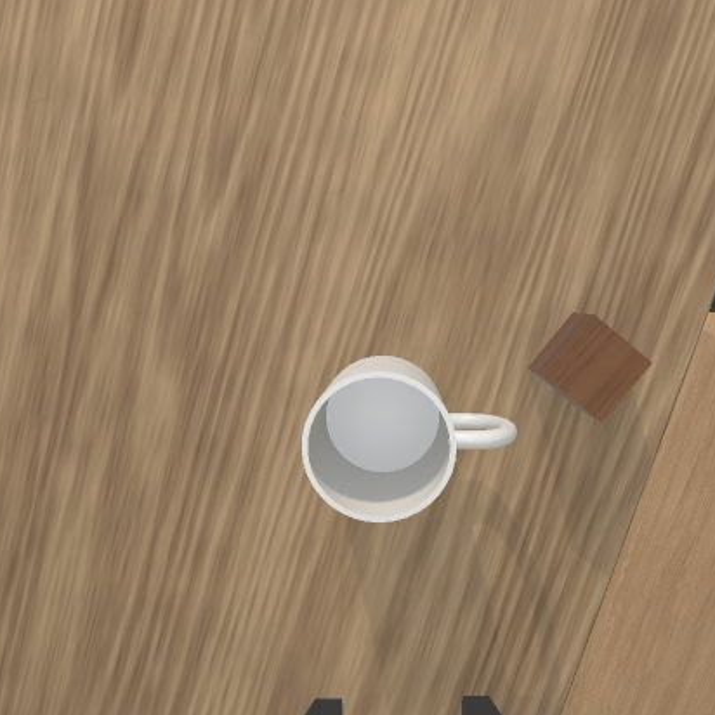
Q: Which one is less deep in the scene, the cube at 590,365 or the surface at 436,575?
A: cube at 590,365
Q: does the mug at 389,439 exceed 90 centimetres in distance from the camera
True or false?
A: false
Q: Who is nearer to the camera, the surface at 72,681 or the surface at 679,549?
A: surface at 72,681
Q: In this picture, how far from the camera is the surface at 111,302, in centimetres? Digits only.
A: 40.2
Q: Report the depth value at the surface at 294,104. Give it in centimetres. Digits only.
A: 38.5
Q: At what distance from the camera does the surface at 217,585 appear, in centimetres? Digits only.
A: 41.5
